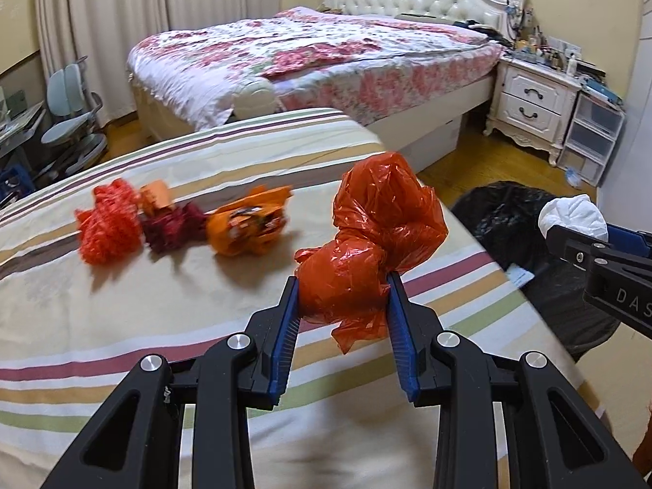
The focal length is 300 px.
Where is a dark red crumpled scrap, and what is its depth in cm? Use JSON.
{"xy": [173, 227], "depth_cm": 19.8}
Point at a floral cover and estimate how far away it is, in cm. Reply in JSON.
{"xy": [314, 54], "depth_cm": 70.4}
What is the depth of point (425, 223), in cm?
11.6
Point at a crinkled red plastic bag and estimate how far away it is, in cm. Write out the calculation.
Position in the image: (377, 244)
Edge pixels: (322, 323), (414, 175)
Apparent size = sqrt((414 - 322)^2 + (323 - 175)^2) = 174 px
Real size: about 6.7 cm
Depth = focal length * real size / apparent size = 300 * 6.7 / 174 = 11.6 cm
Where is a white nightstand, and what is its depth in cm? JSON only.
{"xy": [533, 98], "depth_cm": 138.8}
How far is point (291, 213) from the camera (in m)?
0.238
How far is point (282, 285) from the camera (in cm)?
18.4
